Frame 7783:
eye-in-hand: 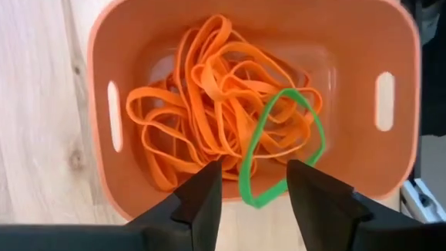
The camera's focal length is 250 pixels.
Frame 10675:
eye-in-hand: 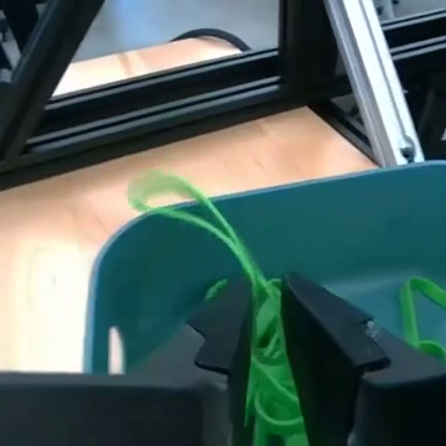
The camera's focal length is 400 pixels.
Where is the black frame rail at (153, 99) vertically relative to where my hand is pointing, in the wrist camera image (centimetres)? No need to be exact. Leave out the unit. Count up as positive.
4

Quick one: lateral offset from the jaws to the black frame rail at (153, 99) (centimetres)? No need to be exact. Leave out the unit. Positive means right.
-7

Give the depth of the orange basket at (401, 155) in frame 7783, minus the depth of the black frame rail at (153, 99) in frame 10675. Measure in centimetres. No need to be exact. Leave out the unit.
-17

